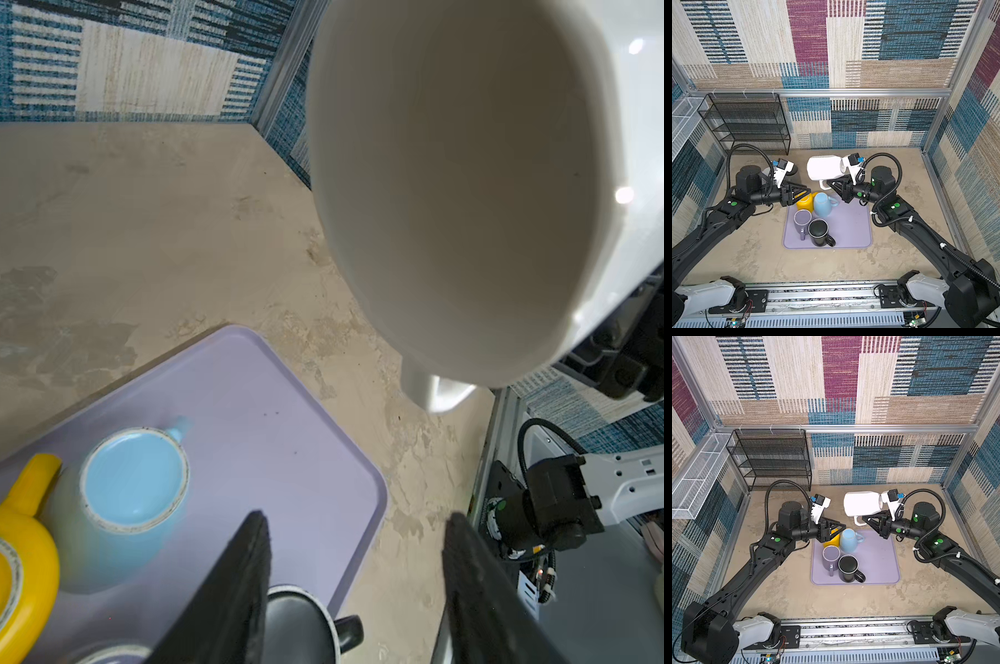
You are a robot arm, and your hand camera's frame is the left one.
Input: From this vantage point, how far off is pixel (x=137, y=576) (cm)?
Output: 29.5 centimeters
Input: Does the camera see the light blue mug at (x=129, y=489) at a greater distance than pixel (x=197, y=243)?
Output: nope
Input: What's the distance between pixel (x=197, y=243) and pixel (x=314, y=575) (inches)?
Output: 15.4 inches
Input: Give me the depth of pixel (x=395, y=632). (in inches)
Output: 14.6 inches
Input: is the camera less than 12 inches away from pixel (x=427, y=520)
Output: nope
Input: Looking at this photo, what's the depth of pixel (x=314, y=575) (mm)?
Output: 359 millimeters
